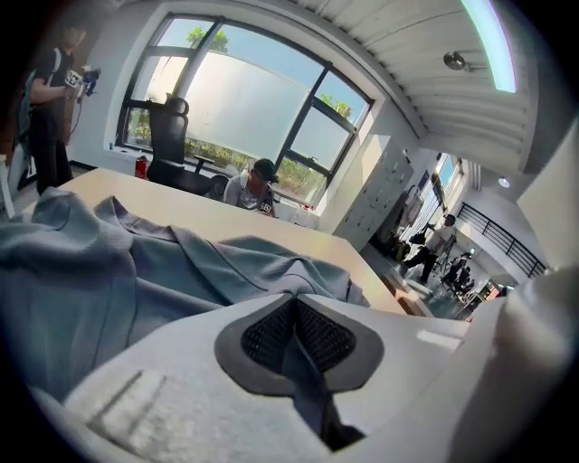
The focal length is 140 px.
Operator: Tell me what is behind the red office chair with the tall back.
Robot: The tall-backed chair is black; a window is behind it.
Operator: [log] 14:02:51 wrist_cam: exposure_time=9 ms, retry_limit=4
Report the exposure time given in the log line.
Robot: The exposure time is 9 ms.
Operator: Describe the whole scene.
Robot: A grey-blue garment or cloth lies rumpled on a pale table, with a white and black gripper in the foreground. Behind the table are a black chair, a person in a dark cap and a person standing at the left, near large windows with greenery outside. On the right, the bright room opens onto an area with more people and a dark railing.
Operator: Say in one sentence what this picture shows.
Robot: A wide-angle view from a gripper shows a crumpled grey-blue cloth on a light tabletop, with people and large windows in the background.
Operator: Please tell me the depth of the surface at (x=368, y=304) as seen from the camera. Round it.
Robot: 0.3 m.
